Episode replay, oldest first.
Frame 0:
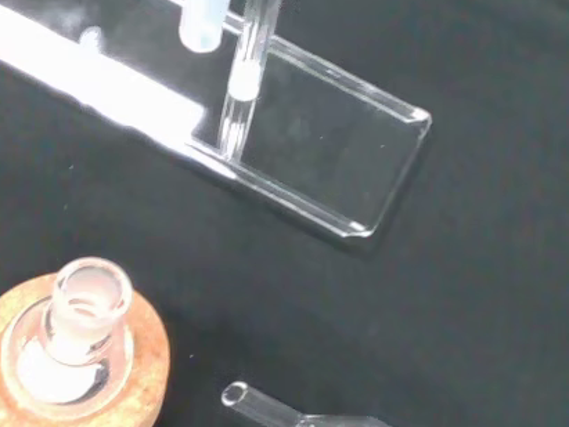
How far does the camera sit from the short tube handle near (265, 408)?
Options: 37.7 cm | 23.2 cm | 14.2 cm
37.7 cm
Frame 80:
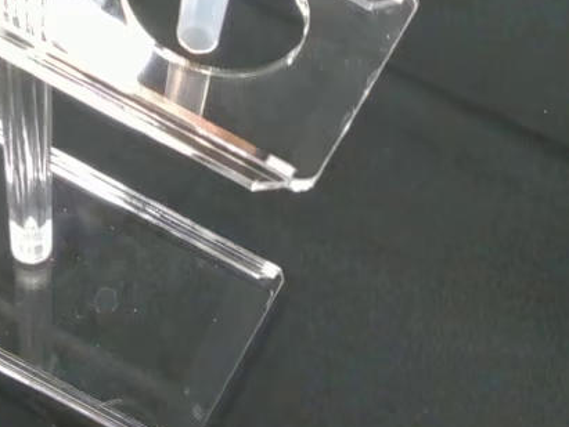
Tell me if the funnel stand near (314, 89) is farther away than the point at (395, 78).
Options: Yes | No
No
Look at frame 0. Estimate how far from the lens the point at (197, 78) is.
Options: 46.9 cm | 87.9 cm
46.9 cm
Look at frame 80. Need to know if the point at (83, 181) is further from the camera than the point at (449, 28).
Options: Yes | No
No
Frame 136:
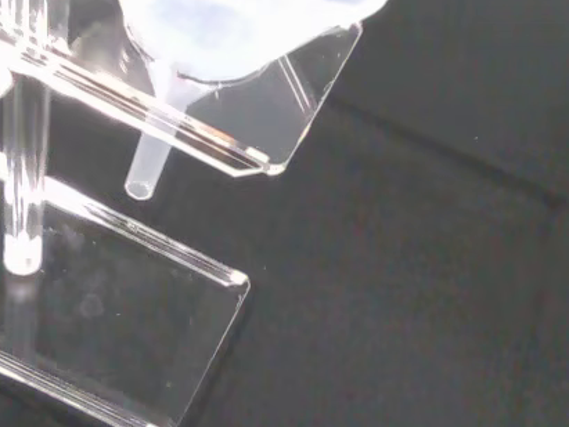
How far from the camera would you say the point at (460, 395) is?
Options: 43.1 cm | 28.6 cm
43.1 cm
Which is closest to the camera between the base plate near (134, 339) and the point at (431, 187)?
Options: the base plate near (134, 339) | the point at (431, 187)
the base plate near (134, 339)
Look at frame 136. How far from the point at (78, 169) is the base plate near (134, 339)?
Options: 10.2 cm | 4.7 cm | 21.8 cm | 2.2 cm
10.2 cm
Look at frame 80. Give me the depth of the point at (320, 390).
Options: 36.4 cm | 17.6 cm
36.4 cm
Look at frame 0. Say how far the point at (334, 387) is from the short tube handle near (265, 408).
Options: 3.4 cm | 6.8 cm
3.4 cm
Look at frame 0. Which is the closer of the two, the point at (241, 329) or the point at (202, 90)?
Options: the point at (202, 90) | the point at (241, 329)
the point at (241, 329)
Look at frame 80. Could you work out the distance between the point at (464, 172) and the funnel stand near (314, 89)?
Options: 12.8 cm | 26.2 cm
26.2 cm
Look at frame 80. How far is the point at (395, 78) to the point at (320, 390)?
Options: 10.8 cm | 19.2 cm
19.2 cm
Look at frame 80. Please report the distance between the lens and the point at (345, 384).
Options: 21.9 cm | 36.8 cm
36.8 cm
